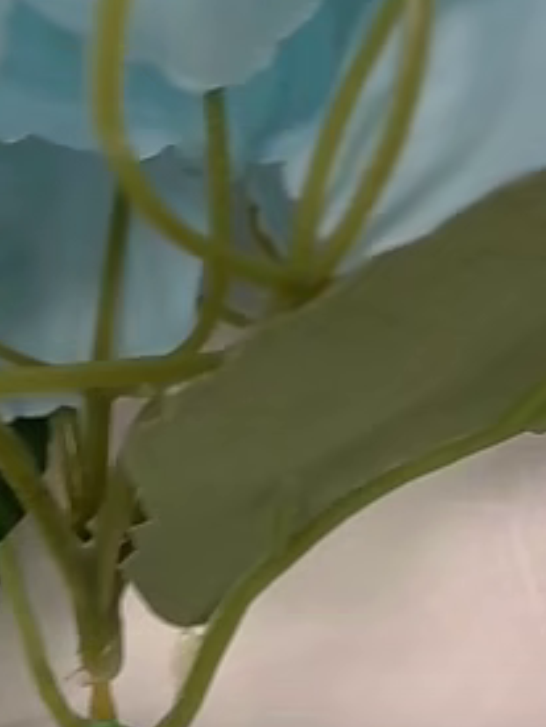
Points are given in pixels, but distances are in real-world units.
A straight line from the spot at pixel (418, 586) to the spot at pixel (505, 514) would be 15 mm long.
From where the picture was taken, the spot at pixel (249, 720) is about 147 mm away.
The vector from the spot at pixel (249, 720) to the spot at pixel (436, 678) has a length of 26 mm.
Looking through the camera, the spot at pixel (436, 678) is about 144 mm away.
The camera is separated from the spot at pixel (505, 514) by 138 mm.
